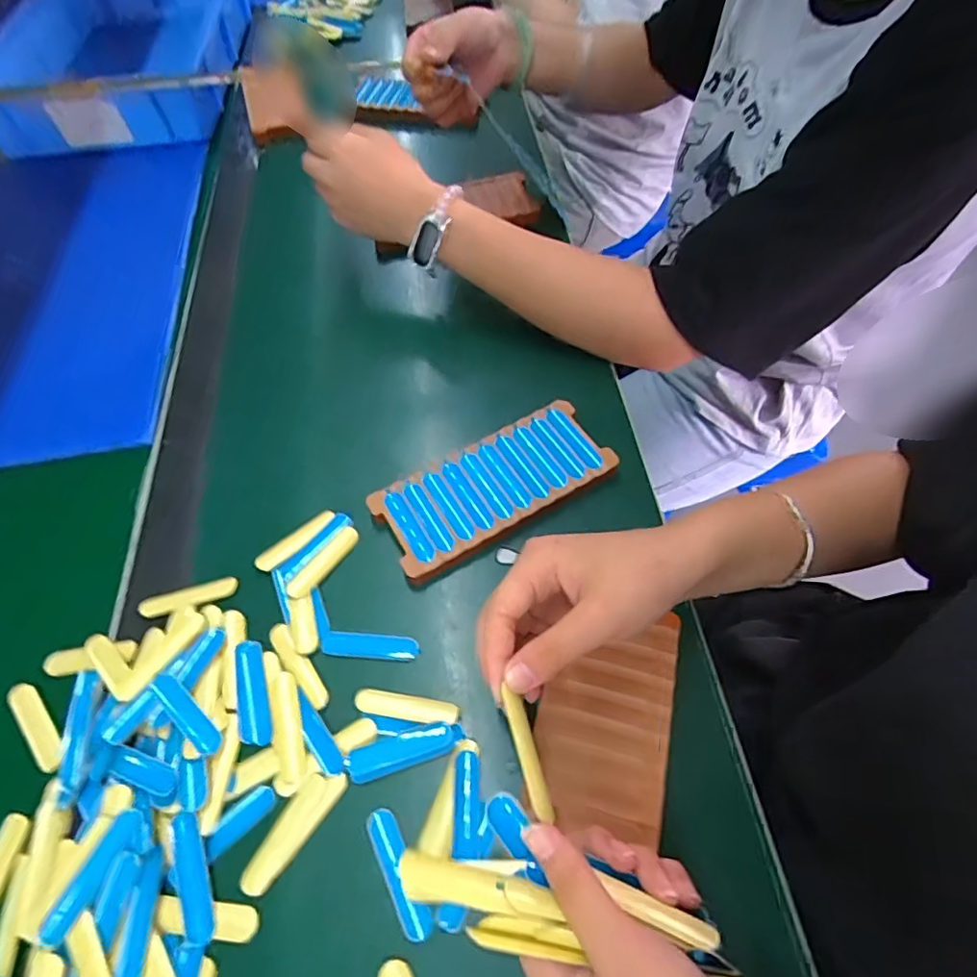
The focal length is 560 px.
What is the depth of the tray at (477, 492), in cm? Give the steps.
Opposite edges: (401, 567), (612, 449)
True span ≈ 18.2 cm
Span in pixels = √((612 - 401)² + (567 - 449)²) = 242 px
Depth = focal length × true span / span in pixels = 560 × 18.2 / 242 = 42.1 cm
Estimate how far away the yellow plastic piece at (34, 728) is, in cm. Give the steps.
Opposite edges: (15, 684), (57, 769)
True span ≈ 6.0 cm
Span in pixels = √((57 - 15)² + (769 - 684)²) = 95 px
Depth = focal length × true span / span in pixels = 560 × 6.0 / 95 = 35.4 cm
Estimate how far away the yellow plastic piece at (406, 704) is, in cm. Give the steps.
Opposite edges: (354, 699), (459, 716)
True span ≈ 6.5 cm
Span in pixels = √((459 - 354)² + (716 - 699)²) = 106 px
Depth = focal length × true span / span in pixels = 560 × 6.5 / 106 = 34.3 cm
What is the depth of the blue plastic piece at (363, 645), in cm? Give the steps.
Opposite edges: (320, 643), (419, 650)
True span ≈ 6.5 cm
Span in pixels = √((419 - 320)² + (650 - 643)²) = 99 px
Depth = focal length × true span / span in pixels = 560 × 6.5 / 99 = 36.8 cm
